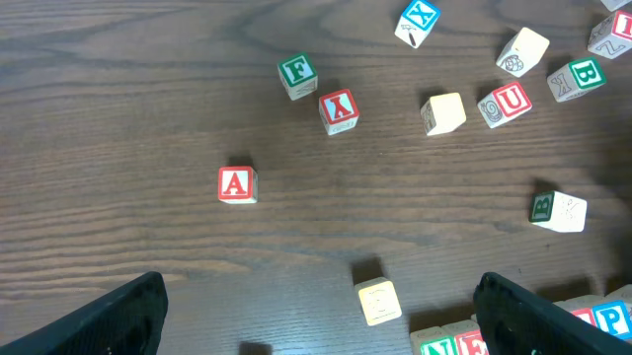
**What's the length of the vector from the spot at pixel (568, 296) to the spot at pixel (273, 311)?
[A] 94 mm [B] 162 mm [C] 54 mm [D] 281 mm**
D

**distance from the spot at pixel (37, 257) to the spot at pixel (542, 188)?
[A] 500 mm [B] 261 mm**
A

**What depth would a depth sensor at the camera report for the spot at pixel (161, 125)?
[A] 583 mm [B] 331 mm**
B

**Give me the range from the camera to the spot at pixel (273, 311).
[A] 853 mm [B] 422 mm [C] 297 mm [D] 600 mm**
C

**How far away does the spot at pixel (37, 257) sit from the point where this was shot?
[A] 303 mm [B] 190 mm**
A

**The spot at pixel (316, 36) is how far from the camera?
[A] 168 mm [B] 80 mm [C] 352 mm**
C

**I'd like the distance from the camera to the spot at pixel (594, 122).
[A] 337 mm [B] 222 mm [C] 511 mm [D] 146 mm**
A

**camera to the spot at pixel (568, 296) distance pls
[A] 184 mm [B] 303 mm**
B

